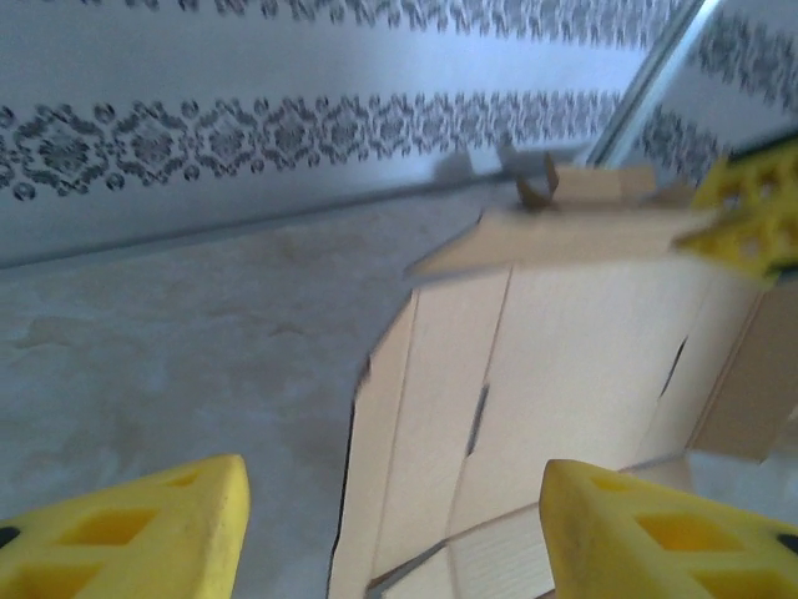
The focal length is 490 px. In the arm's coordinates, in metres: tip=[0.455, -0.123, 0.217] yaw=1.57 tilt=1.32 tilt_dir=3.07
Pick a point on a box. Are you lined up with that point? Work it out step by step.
Box: at (561, 336)
Where the gripper would land, going straight down: below the image
Offset right in the image ~ 0.093 m
Offset up in the image ~ 0.112 m
Image right, in the arm's axes = (cos(yaw), sin(yaw)) = (cos(1.57), sin(1.57)) = (0.001, 1.000)
Image up, in the arm's axes = (-sin(yaw), cos(yaw)) = (-1.000, 0.001)
Move = offset right * image right + offset up * image up = 0.093 * (0.001, 1.000) + 0.112 * (-1.000, 0.001) = (-0.112, 0.093) m
Target = tip + move = (0.455, -0.123) + (-0.112, 0.093) = (0.343, -0.030) m
Length of the move = sqrt((-0.112)**2 + 0.093**2) = 0.146 m
Lined up (within 0.02 m)? 0.146 >= 0.02, so no
